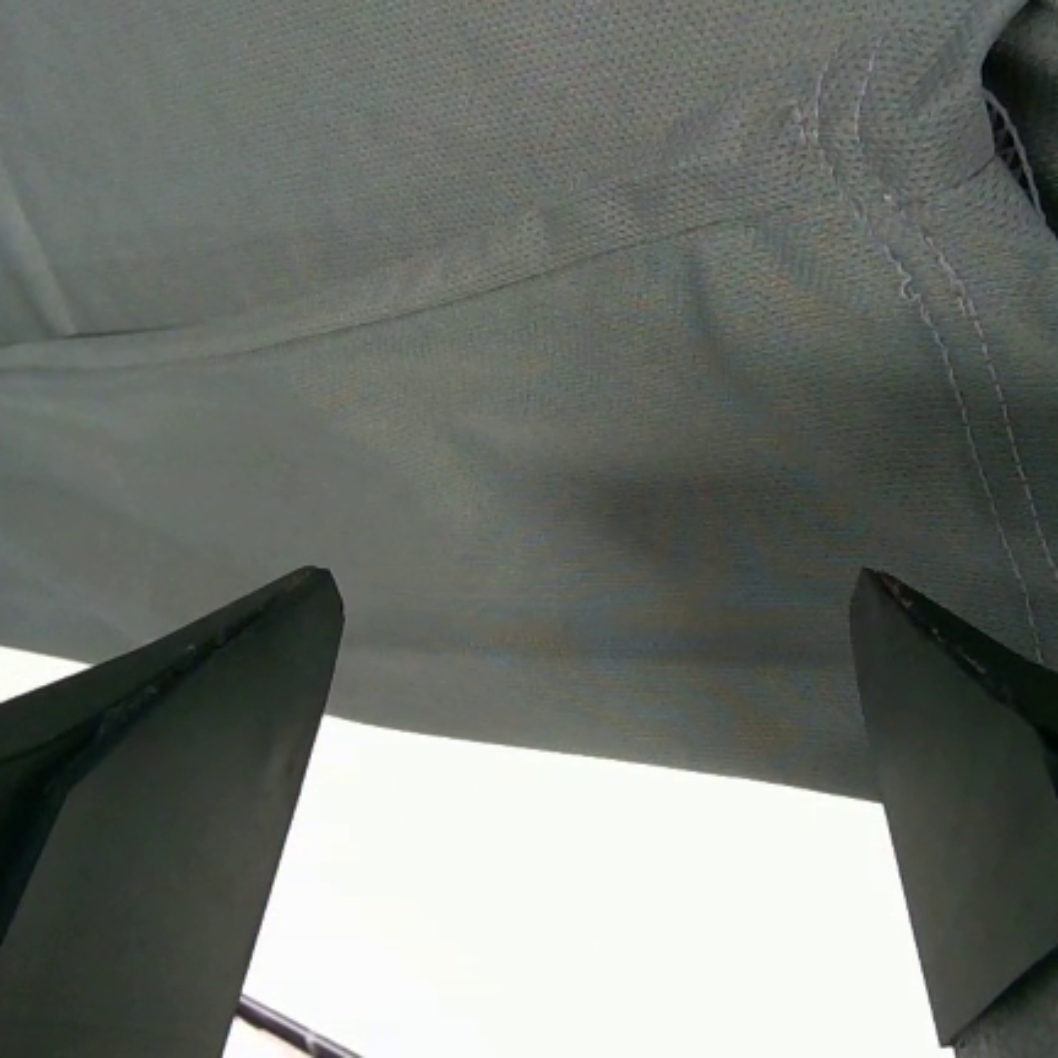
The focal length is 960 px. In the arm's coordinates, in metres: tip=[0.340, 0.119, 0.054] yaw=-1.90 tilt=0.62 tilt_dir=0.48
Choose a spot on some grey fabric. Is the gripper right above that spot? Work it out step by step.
Grey fabric: at (562, 263)
Going straight down, the gripper lands at: (704, 483)
Gap right in the picture ≈ -0.030 m
Gap up in the picture ≈ 0.038 m
Picture right, in the arm's axes = (cos(yaw), sin(yaw)) = (cos(-1.90), sin(-1.90)) = (-0.323, -0.946)
Picture up, in the arm's axes = (-sin(yaw), cos(yaw)) = (0.946, -0.323)
Move = gap right × picture right + gap up × picture up = -0.030 × (-0.323, -0.946) + 0.038 × (0.946, -0.323) = (0.046, 0.016) m
Goal = tip + move = (0.340, 0.119) + (0.046, 0.016) = (0.386, 0.135) m
Distance to move = √(0.046² + 0.016²) = 0.049 m
Lined up (within 0.02 m)? 0.049 ≥ 0.02, so no
